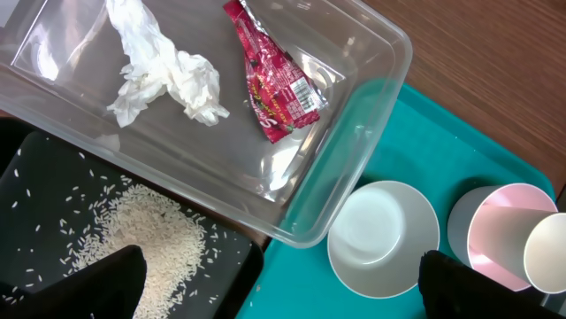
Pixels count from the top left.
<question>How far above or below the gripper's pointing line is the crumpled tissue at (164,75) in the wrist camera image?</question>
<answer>3.0 centimetres up.</answer>
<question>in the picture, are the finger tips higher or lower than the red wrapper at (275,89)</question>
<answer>Lower.</answer>
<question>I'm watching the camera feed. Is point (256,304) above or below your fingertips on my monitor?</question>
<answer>Below.</answer>
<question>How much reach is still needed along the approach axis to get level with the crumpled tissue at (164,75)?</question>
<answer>Roughly 17.7 centimetres.</answer>
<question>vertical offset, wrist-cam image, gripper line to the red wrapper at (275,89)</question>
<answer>1.1 centimetres up.</answer>
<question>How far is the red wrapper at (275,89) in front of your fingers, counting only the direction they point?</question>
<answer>Roughly 21.2 centimetres.</answer>
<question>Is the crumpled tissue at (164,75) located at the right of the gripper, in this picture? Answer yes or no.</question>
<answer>No.</answer>
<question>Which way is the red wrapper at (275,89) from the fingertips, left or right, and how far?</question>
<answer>0.7 centimetres to the left.</answer>
